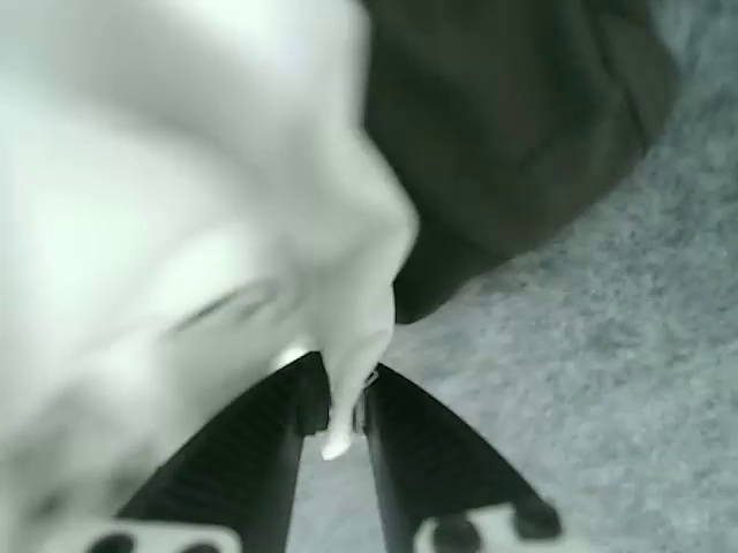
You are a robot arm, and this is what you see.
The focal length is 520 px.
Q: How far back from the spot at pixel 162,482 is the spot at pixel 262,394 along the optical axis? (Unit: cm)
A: My estimate is 3 cm.
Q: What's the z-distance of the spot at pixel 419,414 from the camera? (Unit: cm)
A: Roughly 11 cm.
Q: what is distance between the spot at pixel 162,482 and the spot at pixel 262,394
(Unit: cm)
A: Around 3 cm, point to point.
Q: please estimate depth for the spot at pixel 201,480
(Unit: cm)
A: That's 9 cm.
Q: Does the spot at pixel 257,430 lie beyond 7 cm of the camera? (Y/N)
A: Y.
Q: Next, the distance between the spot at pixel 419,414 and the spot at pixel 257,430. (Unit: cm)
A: About 3 cm apart.
